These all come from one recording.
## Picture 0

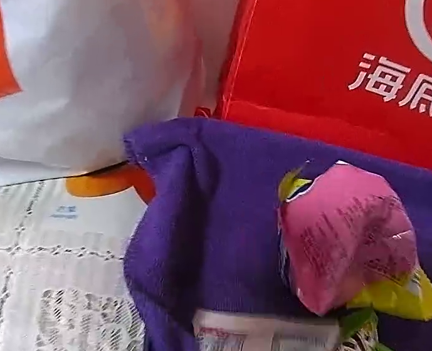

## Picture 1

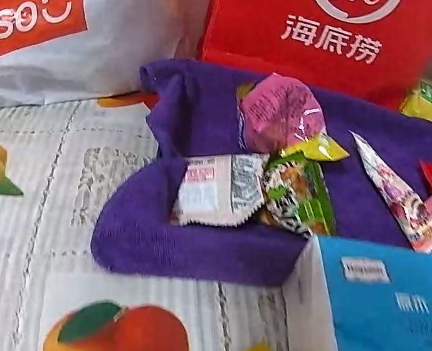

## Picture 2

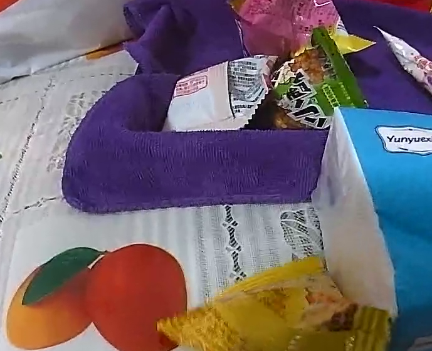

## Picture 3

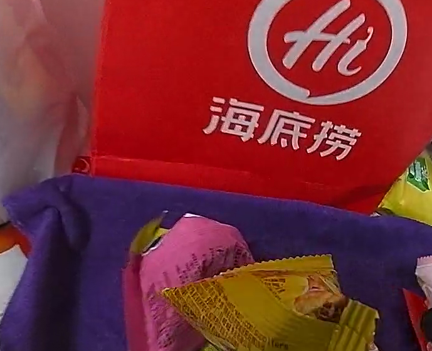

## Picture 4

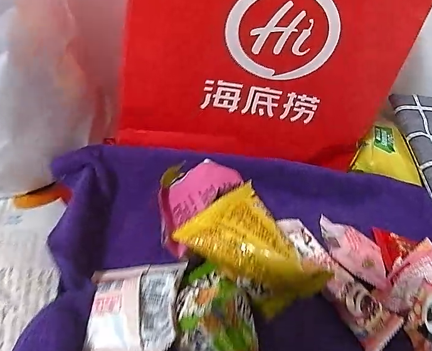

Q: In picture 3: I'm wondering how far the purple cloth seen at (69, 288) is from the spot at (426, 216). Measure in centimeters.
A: 29.0
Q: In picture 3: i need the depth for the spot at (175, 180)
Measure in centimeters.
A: 25.1
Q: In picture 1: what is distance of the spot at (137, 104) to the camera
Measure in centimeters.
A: 35.2
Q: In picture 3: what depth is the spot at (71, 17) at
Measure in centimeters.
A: 25.8
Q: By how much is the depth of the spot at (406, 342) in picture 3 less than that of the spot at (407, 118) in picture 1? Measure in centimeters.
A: 15.4
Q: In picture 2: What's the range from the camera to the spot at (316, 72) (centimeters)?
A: 17.5
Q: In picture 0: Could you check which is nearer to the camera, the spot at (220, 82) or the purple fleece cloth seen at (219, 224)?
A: purple fleece cloth seen at (219, 224)
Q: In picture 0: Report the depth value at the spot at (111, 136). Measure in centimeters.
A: 21.2
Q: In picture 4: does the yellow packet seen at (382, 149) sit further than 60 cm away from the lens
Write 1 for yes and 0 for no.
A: 0
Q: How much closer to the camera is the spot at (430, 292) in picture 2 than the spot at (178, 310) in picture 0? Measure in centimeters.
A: 6.8
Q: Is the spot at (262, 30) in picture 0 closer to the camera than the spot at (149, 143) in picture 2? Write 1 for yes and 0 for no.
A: 0
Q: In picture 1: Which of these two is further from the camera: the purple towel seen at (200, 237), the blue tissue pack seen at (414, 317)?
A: purple towel
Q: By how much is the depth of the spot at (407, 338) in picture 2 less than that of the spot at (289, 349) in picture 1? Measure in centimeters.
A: 11.2
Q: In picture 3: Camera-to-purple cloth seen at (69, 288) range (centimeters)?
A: 20.3
